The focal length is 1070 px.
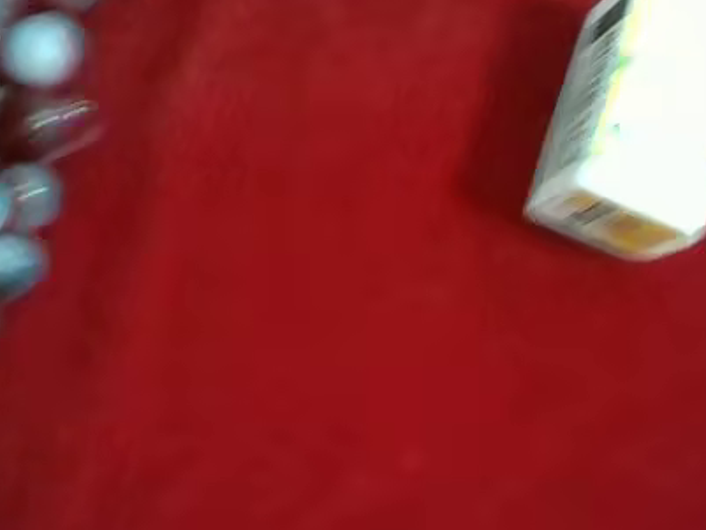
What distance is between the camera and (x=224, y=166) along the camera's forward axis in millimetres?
318

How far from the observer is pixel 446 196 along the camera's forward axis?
0.337 m

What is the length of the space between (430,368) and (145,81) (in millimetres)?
120

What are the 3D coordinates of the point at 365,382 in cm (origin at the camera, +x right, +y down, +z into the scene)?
(0.4, 3.5, 31.8)

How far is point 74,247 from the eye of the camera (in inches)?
11.88

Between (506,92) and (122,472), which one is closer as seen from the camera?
(122,472)

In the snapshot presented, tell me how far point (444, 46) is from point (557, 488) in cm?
14.4

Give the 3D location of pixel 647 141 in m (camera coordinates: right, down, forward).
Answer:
(0.084, -0.035, 0.308)

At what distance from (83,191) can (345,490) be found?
0.114 m

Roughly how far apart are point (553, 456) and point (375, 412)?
0.194ft

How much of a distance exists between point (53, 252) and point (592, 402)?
170mm

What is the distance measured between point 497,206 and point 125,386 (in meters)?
0.128

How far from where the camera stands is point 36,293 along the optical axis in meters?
0.296

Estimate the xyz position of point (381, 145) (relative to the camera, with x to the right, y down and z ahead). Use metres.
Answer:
(0.009, -0.037, 0.334)

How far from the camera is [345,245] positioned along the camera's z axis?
12.78 inches

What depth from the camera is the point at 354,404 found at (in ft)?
1.038

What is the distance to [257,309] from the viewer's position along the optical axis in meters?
0.313

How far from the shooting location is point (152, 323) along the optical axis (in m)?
0.304

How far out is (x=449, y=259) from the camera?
33.3 cm
